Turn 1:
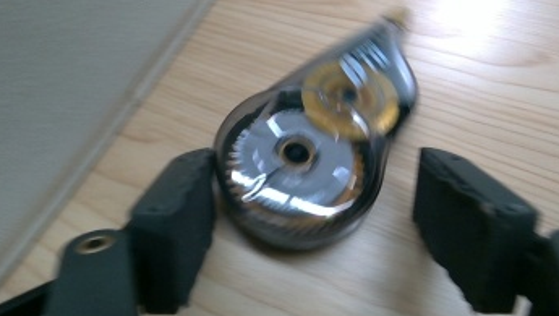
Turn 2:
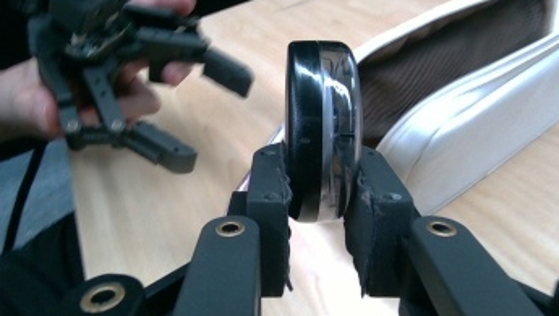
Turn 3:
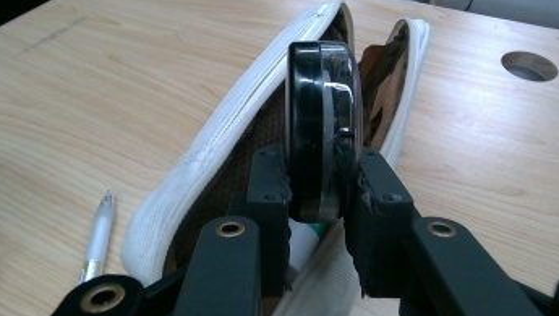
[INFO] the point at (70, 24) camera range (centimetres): 41
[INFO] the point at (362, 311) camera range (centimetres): 20
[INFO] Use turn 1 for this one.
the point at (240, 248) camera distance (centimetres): 10
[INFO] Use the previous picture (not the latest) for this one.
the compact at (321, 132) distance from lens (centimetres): 8
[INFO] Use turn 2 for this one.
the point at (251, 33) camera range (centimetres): 48
